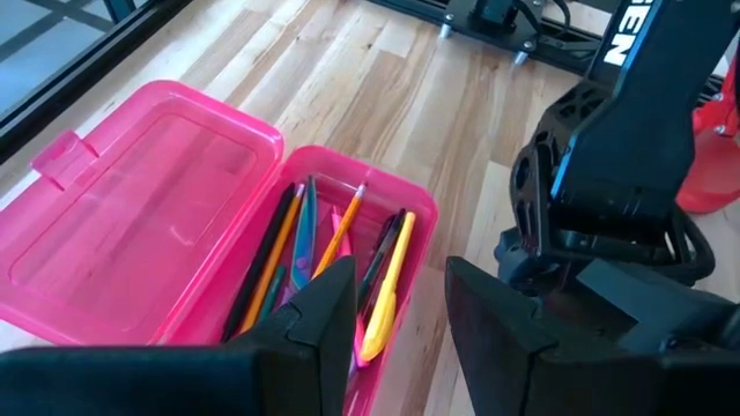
(1) Horizontally in the photo, is the path from the orange pencil at (275, 252) to the box at (134, 225) to the right or to the left?
Solution: left
(2) The box at (134, 225) stays where it is. Does the pen at (382, 319) need to be moved left or right to reach it?
Solution: left
(3) As seen in this image, should the gripper go up or down to move away from the pen at (382, 319)?
Solution: up
(4) Which vertical direction in the frame gets the orange pencil at (275, 252) over to the pen at (382, 319)?
Solution: down
